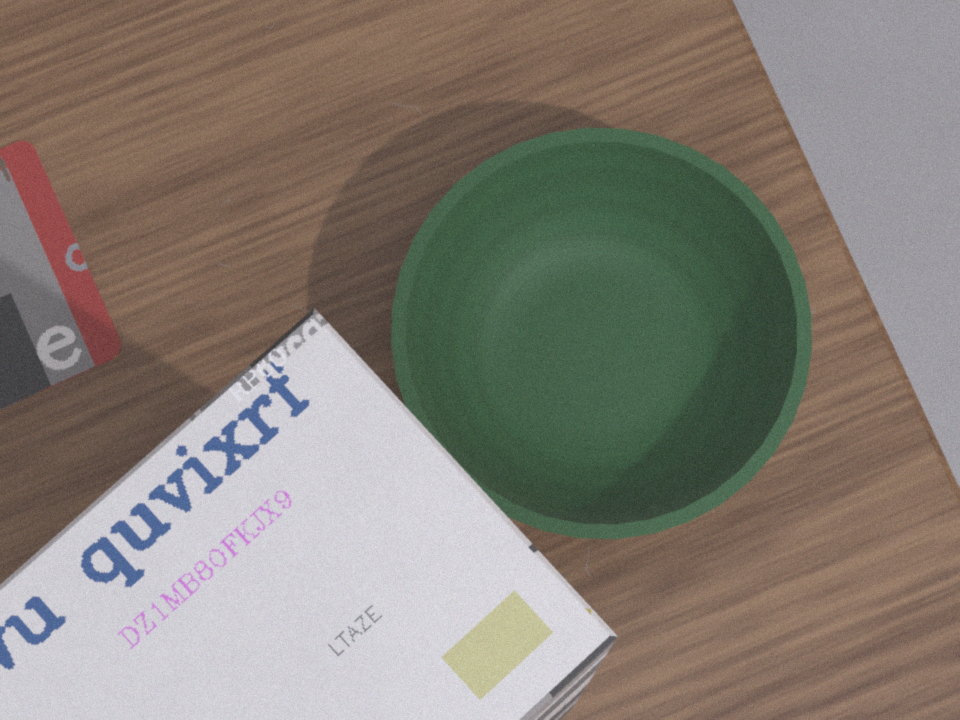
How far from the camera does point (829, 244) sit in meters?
0.526

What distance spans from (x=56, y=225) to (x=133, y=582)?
8.36 inches

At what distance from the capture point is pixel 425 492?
0.330 meters

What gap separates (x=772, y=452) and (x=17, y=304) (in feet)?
0.549

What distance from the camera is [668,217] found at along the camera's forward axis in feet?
1.687

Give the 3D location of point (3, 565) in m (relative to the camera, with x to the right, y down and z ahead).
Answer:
(-0.102, 0.044, 0.513)

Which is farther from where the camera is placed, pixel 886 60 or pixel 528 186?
pixel 886 60

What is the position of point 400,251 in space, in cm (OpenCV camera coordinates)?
(-1.7, -2.4, 52.6)

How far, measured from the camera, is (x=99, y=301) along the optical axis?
523 mm

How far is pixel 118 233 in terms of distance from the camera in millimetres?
527

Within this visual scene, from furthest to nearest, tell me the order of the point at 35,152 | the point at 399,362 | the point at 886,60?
the point at 886,60 → the point at 35,152 → the point at 399,362

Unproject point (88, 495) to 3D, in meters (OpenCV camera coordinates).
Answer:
(-0.084, 0.029, 0.515)

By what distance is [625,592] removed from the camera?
1.676 ft

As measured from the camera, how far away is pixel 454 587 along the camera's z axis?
0.328m

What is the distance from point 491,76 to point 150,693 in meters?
0.240

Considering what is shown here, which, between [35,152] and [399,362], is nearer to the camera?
[399,362]

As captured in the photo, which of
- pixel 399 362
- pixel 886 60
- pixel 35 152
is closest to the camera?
pixel 399 362

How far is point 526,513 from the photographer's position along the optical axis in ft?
1.592

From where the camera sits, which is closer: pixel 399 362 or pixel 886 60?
pixel 399 362

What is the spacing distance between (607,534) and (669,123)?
0.101 m

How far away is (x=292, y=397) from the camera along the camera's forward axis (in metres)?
0.333

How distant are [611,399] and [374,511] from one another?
0.191m

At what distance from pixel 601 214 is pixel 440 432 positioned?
0.063 m
